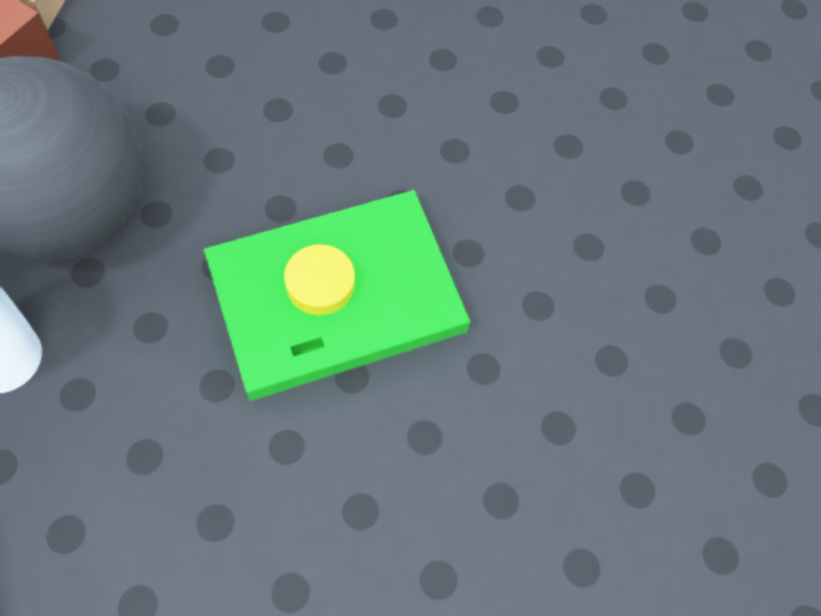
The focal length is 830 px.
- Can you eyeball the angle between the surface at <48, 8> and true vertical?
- About 0°
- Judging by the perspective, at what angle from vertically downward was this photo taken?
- About 25°
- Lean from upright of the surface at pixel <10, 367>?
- About 3°
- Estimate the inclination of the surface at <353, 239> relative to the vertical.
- About 90°
